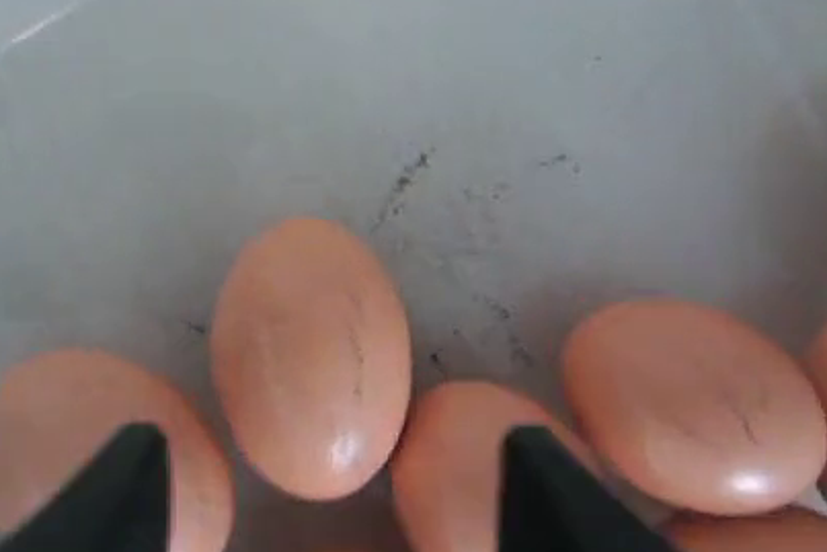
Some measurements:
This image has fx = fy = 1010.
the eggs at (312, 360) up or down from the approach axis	down
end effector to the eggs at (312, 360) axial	0.073 meters
